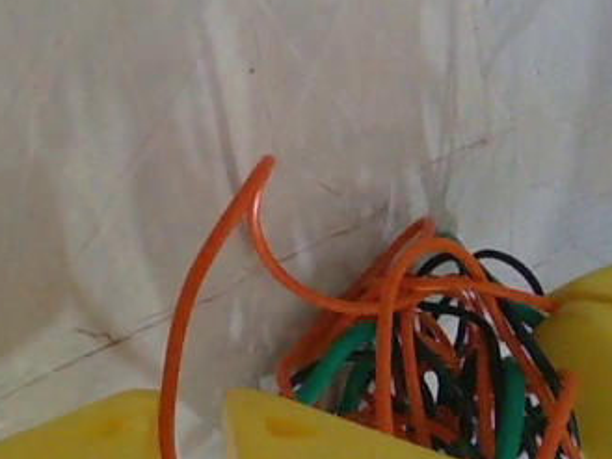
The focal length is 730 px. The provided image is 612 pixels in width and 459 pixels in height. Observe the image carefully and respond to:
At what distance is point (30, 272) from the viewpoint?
0.262ft

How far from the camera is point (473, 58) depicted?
0.469ft

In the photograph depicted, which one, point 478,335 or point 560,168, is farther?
point 560,168

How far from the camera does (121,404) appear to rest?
84mm

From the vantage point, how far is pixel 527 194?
0.621ft

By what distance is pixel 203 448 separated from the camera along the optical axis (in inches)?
4.73

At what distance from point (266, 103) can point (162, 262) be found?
0.026 m

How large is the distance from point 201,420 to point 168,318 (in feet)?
0.077

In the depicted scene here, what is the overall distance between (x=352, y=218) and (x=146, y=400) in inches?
2.19

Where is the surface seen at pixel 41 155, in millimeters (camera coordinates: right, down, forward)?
(-28, -8, 75)

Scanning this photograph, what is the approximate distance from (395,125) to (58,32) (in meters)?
0.071

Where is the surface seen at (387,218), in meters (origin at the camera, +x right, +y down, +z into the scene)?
(0.015, -0.002, 0.140)

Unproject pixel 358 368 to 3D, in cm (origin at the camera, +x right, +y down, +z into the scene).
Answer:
(0.8, 2.3, 13.0)

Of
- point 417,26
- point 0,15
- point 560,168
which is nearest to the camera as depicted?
point 0,15

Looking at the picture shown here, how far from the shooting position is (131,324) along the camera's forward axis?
9.6 cm

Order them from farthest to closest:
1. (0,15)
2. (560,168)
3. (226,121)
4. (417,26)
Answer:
(560,168), (417,26), (226,121), (0,15)

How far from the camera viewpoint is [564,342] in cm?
12.7

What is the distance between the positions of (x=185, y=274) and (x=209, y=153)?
0.69 inches

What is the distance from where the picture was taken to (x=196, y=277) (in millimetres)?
101

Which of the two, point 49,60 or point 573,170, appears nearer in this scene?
point 49,60

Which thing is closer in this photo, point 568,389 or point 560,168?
point 568,389

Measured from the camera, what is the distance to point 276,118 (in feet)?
0.340
